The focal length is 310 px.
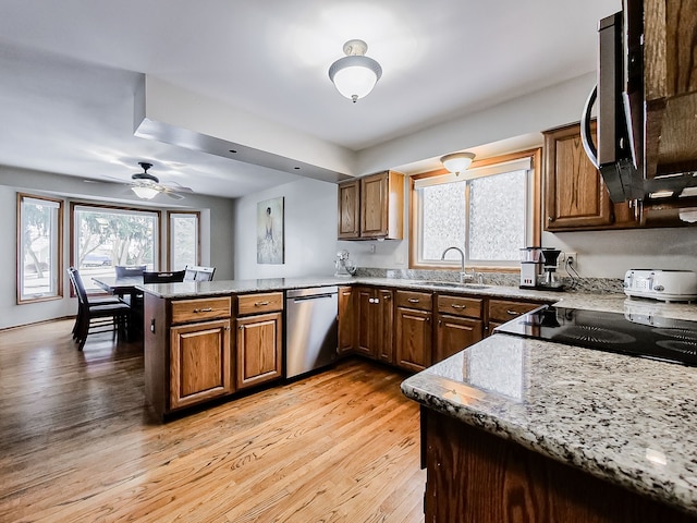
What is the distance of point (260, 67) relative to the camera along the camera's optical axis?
209 cm

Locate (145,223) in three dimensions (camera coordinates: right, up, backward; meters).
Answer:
(-4.05, 0.75, -6.27)

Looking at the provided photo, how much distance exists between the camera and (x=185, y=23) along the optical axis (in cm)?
171

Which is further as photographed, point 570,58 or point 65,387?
point 65,387

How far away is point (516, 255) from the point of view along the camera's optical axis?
2818 mm

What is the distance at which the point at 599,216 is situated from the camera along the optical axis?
2.08 meters

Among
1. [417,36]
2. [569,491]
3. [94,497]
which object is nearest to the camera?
[569,491]

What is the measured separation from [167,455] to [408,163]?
9.94 feet

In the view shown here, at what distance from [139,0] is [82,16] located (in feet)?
1.27

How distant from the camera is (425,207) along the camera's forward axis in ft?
11.6

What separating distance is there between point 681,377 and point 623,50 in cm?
66

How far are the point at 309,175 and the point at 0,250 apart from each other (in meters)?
4.82

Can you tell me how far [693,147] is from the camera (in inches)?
22.3

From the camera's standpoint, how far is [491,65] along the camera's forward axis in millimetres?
2070

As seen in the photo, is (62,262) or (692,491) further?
(62,262)

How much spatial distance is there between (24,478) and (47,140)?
11.2ft

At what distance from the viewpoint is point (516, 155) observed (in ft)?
9.16

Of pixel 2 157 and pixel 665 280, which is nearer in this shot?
pixel 665 280

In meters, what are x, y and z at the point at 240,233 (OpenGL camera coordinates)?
(-2.27, 0.58, -6.59)

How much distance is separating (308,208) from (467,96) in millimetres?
2810

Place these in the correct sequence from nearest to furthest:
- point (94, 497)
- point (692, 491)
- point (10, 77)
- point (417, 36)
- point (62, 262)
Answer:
1. point (692, 491)
2. point (94, 497)
3. point (417, 36)
4. point (10, 77)
5. point (62, 262)

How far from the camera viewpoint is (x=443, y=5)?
1.60 m

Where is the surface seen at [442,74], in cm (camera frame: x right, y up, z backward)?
(65, 128, -216)
